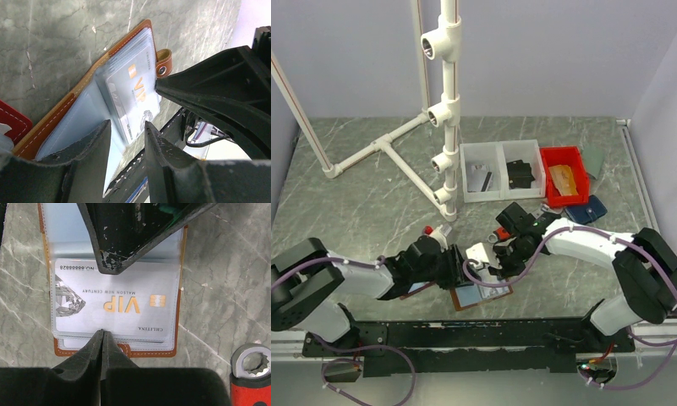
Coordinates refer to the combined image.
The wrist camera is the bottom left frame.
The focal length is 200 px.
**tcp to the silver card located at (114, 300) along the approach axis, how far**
0.017m

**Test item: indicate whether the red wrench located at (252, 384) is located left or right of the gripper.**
Right

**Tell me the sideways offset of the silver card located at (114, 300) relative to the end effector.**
0.009m to the right

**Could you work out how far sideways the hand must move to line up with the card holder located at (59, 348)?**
0.038m to the left

